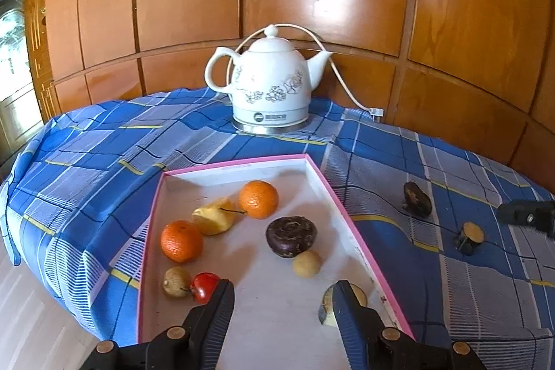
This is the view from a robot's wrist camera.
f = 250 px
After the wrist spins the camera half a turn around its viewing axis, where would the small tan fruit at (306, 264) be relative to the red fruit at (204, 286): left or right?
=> left
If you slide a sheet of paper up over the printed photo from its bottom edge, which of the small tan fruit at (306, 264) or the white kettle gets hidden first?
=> the small tan fruit
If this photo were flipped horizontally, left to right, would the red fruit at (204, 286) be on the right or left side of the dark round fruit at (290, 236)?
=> right
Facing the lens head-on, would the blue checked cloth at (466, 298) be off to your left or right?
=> left
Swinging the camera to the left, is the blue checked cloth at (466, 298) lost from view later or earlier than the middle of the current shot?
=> earlier
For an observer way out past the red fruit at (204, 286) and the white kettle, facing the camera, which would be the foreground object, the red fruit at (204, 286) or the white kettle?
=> the white kettle
